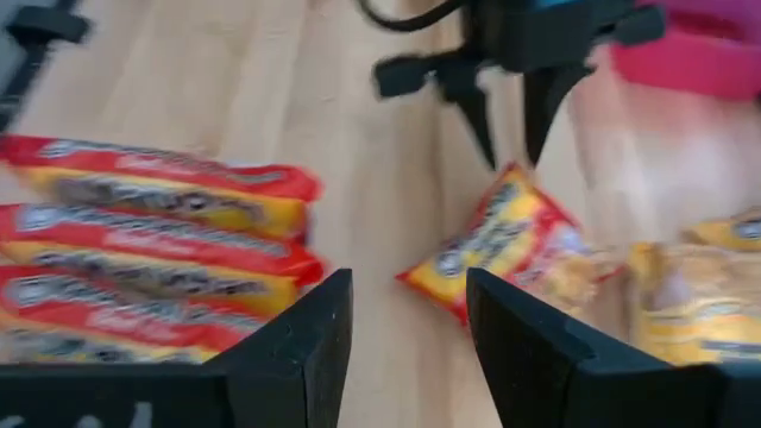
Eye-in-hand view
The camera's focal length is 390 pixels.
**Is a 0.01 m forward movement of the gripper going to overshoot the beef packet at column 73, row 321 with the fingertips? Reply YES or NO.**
NO

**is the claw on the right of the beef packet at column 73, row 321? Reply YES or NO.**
YES

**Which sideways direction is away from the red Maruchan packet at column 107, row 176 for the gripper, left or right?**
right

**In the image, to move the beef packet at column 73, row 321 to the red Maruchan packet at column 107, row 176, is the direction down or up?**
up

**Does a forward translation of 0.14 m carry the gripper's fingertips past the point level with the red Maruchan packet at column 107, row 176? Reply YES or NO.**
YES

